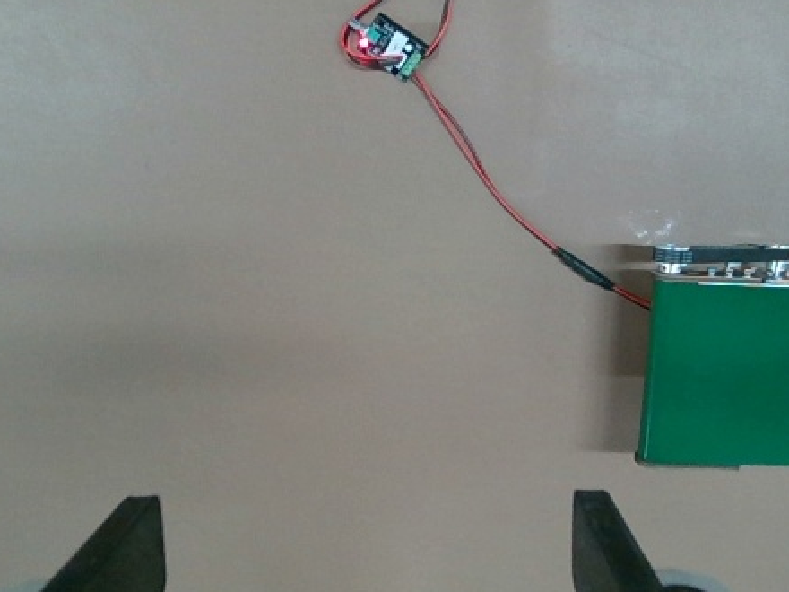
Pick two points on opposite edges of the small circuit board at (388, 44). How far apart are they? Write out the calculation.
Physical size ≈ 4.7 cm
Edges: (368, 30), (417, 64)
Apparent size = √((417 − 368)² + (64 − 30)²) = 60 px
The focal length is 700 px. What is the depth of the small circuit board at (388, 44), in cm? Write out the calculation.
Distance from the camera = focal length × physical size ÷ apparent size = 700 × 4.7 ÷ 60 = 54.8 cm
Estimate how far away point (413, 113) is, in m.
0.579
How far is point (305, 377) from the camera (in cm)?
61.2
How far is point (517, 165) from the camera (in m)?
0.588
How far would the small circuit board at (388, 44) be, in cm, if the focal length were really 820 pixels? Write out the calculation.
Distance from the camera = focal length × physical size ÷ apparent size = 820 × 4.7 ÷ 60 = 64.2 cm
